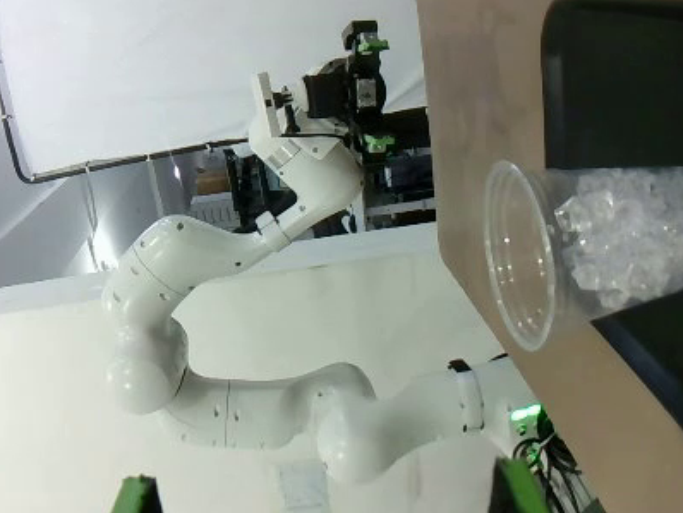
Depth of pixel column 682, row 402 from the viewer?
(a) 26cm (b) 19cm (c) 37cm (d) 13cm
(c) 37cm
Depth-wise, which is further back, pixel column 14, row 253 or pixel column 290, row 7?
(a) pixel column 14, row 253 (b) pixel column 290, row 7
(a) pixel column 14, row 253
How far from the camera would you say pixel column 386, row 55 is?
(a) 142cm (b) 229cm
(b) 229cm
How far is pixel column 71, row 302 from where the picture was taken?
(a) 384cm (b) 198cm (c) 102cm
(b) 198cm
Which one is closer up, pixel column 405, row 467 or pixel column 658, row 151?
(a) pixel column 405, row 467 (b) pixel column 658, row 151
(b) pixel column 658, row 151
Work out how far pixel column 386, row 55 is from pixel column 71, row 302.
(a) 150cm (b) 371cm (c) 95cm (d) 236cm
(a) 150cm
